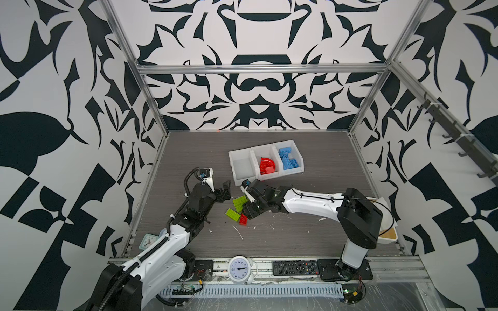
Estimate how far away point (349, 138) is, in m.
1.255
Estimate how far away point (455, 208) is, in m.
0.648
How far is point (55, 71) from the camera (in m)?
0.568
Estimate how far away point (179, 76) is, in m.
1.005
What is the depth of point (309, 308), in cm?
68.9
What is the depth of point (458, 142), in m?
0.613
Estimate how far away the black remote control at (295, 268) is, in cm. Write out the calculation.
Endpoints: (272, 268), (318, 268)
Actual span ≈ 18.0 cm
Span in pixels = 318 − 272 = 46 px
Focal length ≈ 200 px
Distance from the camera = focal length × actual span ÷ span in pixels = 200 × 18.0 ÷ 46 = 78.3 cm
